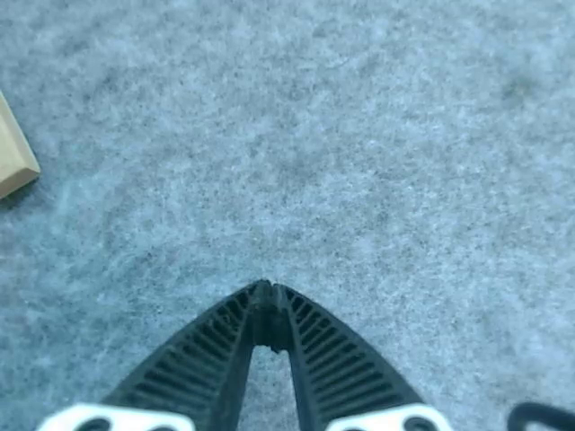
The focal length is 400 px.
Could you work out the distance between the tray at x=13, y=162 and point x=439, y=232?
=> ~0.144 m
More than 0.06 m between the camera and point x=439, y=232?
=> yes
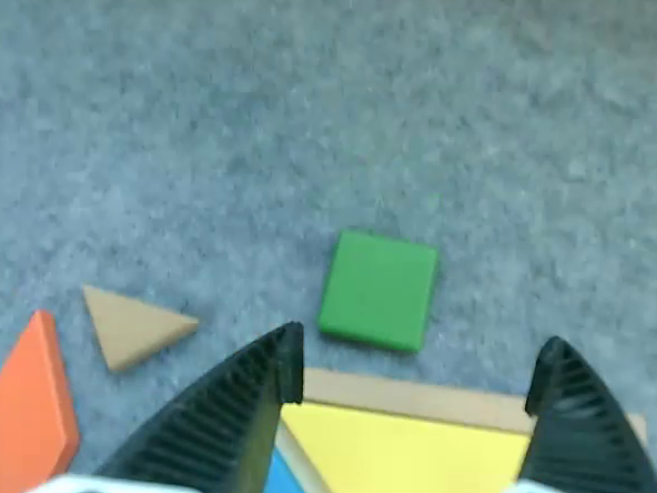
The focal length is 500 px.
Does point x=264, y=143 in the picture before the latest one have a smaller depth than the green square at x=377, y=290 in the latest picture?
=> yes
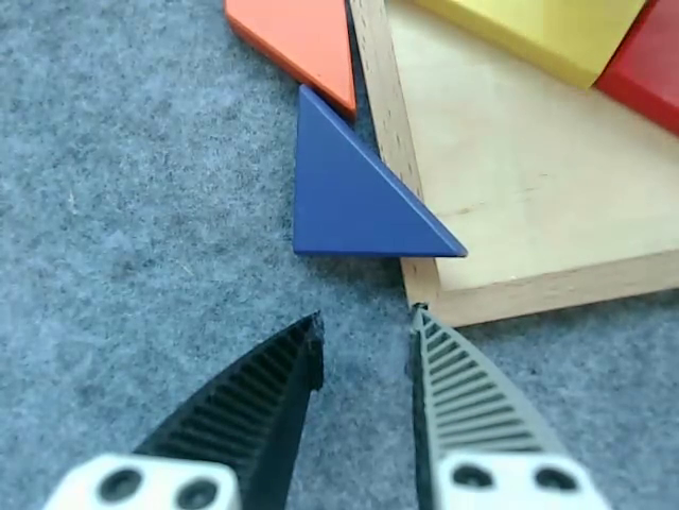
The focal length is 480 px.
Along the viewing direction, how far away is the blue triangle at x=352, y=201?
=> ~0.123 m
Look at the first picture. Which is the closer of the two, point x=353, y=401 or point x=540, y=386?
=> point x=353, y=401
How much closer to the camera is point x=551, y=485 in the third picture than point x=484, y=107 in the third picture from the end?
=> 0.068 m
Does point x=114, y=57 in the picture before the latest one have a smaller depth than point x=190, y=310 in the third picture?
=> no
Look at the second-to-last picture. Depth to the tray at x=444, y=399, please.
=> ~0.154 m
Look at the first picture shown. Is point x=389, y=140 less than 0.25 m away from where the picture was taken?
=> yes
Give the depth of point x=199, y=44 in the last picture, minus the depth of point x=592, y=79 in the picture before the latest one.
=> -0.047 m
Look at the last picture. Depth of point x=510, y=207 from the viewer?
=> ~0.133 m
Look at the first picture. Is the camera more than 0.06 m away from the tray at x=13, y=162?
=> yes
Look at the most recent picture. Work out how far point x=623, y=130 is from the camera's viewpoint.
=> ~0.132 m
